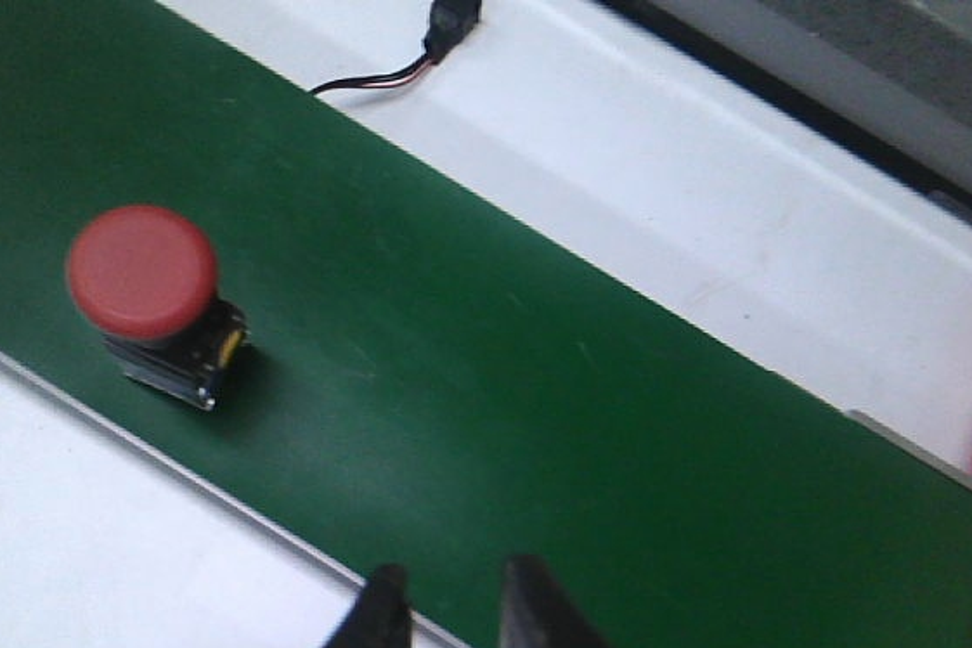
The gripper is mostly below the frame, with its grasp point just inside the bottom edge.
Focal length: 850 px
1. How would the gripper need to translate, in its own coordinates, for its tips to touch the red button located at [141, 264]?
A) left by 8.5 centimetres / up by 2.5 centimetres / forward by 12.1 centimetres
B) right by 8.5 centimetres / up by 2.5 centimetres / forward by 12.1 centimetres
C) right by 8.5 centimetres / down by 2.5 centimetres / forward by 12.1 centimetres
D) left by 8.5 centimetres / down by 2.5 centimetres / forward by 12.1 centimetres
A
